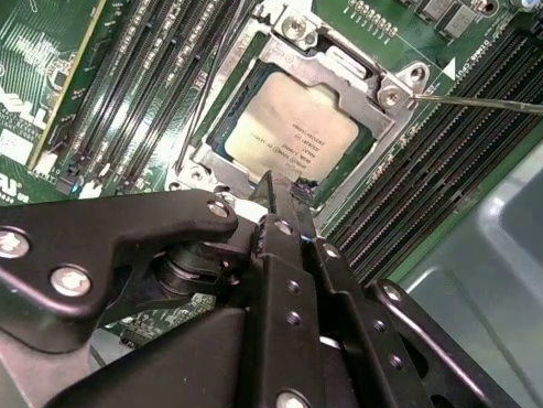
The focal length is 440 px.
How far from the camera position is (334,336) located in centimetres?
9.8

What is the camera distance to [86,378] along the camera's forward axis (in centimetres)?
5.9

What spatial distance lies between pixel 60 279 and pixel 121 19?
0.397 feet

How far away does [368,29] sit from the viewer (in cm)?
16.7

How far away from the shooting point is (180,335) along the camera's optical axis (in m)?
0.074

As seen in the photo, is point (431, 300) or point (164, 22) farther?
point (431, 300)

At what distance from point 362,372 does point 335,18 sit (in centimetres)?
13.0

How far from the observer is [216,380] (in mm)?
68

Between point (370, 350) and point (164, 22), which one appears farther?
point (164, 22)

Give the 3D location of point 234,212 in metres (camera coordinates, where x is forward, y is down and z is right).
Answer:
(0.115, 0.002, -0.010)

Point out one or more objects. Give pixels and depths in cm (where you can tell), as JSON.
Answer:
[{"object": "thin shiny wire lever", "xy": [508, 105]}, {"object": "cpu cover", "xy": [337, 63], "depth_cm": 16.5}]

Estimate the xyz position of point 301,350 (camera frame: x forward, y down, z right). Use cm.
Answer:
(7.5, 2.5, 0.5)

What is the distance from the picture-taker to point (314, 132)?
175 mm

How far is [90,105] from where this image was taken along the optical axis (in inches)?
6.67

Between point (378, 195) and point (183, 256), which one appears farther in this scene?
point (378, 195)

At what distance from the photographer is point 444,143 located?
0.184 metres

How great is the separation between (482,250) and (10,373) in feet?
0.596

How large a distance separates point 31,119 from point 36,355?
0.141 m
